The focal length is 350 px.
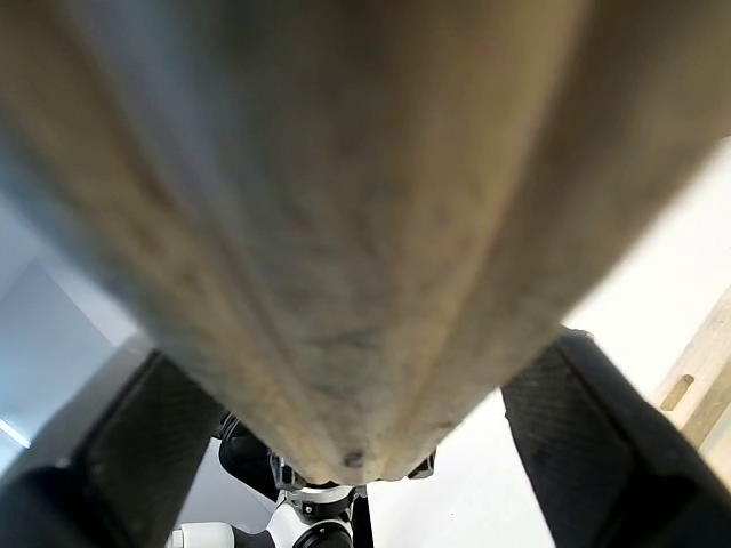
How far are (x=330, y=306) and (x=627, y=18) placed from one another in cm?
4.3

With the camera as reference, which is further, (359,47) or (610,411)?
(610,411)

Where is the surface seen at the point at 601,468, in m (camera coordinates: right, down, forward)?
(0.037, 0.028, 0.054)

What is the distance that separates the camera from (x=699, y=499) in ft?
0.135

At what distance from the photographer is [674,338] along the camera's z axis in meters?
0.286

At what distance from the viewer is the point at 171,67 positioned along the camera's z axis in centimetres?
3.2

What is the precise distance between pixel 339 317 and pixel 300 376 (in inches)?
0.68

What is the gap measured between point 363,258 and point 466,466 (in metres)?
0.434

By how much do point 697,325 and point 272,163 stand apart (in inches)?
14.16

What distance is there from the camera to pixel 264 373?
0.060 metres

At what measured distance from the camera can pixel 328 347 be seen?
0.175 ft

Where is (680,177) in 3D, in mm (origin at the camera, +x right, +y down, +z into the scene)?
(38, -14, 42)

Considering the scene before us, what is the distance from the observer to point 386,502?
19.35 inches

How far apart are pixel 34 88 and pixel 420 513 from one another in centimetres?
48.3

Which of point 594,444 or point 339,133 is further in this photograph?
point 594,444

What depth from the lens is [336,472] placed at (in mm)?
93

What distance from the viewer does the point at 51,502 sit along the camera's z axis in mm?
40

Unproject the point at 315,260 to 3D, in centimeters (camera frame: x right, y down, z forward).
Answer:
(-0.6, -0.4, 4.2)

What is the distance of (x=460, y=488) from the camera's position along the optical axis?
1.269 ft

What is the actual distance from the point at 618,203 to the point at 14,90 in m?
0.068

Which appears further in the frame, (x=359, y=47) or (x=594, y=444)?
(x=594, y=444)
